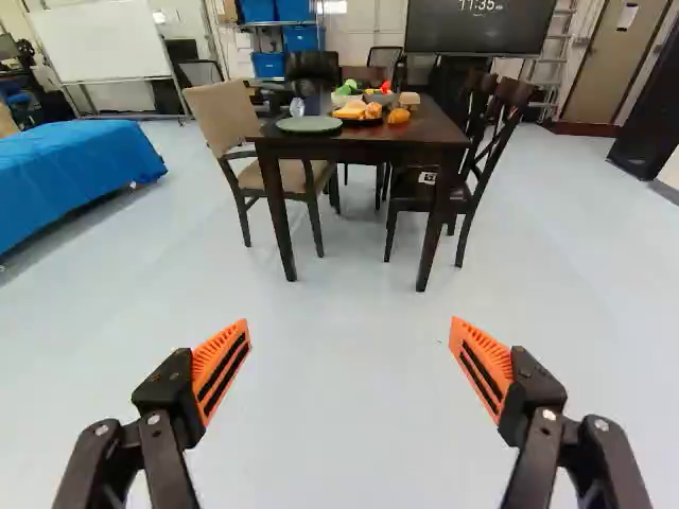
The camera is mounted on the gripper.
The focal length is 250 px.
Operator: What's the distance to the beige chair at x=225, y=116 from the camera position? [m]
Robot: 1.173 m.
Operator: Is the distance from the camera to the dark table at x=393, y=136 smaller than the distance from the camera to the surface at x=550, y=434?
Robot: No.
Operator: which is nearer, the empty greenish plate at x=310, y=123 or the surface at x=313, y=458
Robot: The surface at x=313, y=458.
